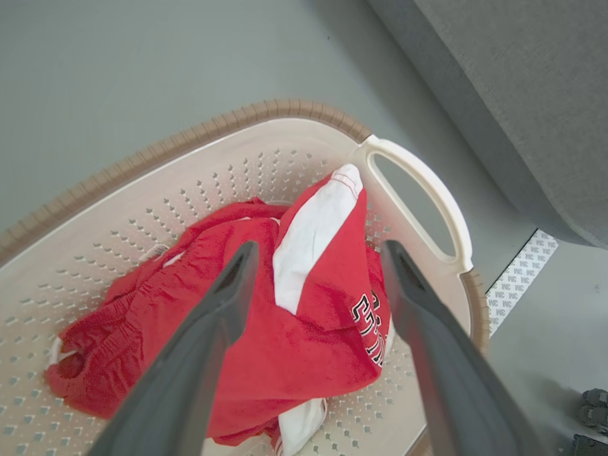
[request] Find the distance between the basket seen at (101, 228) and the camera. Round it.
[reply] 19 cm
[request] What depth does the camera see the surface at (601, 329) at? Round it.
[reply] 40 cm
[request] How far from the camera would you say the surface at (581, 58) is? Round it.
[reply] 21 cm
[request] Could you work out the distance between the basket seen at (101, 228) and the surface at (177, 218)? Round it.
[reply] 5 cm
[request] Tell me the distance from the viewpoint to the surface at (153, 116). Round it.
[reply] 33 cm
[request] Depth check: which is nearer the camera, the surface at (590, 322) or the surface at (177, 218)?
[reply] the surface at (177, 218)
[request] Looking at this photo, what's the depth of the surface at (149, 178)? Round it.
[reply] 18 cm
